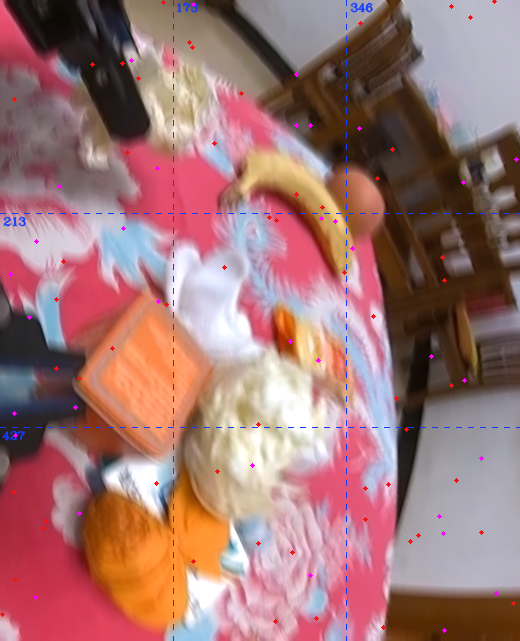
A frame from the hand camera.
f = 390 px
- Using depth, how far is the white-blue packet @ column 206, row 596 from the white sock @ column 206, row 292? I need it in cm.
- 15 centimetres.
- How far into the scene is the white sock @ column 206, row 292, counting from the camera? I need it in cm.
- 18 centimetres.
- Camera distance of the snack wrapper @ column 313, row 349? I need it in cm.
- 27 centimetres.
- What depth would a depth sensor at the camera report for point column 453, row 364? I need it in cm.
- 162 centimetres.
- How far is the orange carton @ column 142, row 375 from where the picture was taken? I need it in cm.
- 13 centimetres.
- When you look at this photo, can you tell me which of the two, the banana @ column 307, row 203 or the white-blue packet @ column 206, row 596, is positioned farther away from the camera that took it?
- The banana.
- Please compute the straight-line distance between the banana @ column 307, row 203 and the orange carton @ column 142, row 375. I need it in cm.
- 26 centimetres.
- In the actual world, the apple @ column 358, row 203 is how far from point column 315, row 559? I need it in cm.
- 32 centimetres.
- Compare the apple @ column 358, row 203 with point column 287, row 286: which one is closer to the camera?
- Point column 287, row 286.
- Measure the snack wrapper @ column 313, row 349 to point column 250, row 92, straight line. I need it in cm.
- 204 centimetres.
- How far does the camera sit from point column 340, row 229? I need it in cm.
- 36 centimetres.
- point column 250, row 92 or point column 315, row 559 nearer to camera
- Point column 315, row 559.
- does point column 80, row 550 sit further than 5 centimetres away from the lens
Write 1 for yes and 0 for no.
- 1
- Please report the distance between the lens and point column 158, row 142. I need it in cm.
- 15 centimetres.
